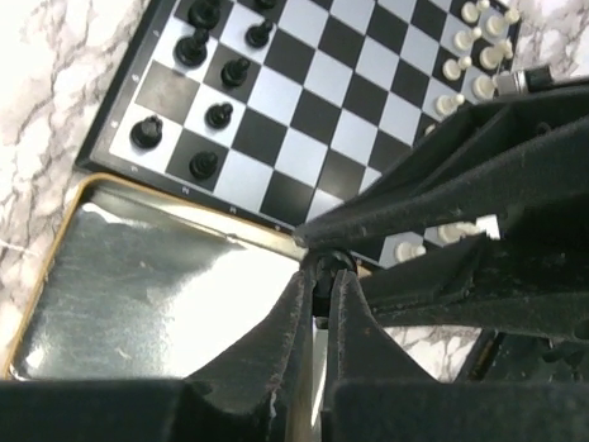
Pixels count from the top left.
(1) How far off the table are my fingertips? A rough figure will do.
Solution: 22 cm
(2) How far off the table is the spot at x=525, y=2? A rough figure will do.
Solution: 0 cm
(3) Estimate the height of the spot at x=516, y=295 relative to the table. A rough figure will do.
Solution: 24 cm
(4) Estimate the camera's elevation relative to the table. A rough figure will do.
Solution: 35 cm
